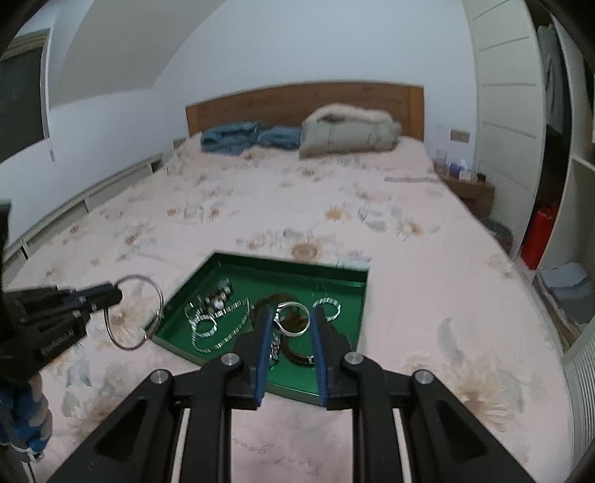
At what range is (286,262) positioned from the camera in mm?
402

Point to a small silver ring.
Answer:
(293, 329)

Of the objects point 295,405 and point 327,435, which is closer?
point 327,435

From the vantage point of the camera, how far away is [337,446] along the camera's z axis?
0.546ft

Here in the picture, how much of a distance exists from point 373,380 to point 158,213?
88.1 cm

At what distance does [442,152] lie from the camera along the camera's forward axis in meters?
1.269

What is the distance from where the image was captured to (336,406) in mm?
60

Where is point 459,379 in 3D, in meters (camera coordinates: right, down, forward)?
(0.202, 0.166, 0.199)

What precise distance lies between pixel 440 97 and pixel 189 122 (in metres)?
1.975

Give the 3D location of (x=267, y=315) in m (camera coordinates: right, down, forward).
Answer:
(-0.015, 0.036, 0.112)

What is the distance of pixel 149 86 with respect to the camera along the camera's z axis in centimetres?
152.6

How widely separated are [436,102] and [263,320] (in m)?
1.800

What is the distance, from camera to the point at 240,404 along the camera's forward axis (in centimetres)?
5.9

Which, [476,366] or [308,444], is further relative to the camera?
[476,366]

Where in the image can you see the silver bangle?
(157, 300)

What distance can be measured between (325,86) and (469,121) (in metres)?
1.086

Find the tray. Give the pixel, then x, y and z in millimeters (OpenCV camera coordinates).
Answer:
[333,279], at (60, 63, 385)

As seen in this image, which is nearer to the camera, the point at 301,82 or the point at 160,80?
the point at 301,82

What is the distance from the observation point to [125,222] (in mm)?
733

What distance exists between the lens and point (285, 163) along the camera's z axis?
1132 millimetres
